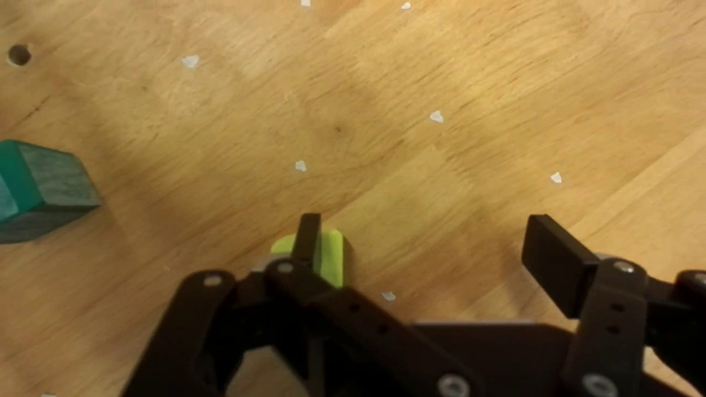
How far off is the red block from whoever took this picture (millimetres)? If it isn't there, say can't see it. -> can't see it
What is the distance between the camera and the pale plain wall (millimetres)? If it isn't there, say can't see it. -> can't see it
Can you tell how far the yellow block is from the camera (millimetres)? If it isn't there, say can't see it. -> 173
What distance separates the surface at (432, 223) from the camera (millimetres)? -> 199
